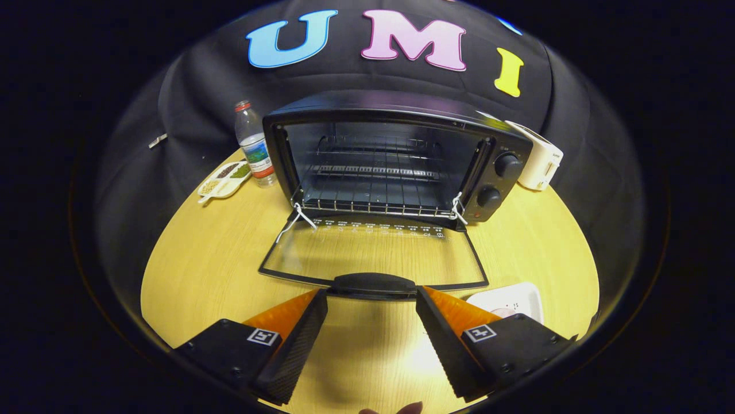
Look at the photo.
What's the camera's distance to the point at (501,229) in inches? 12.1 in
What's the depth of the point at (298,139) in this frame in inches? 9.1 in
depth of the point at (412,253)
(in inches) 10.6 in
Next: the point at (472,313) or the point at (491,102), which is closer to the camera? The point at (472,313)
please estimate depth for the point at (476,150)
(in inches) 7.5 in
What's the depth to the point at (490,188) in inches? 8.7 in
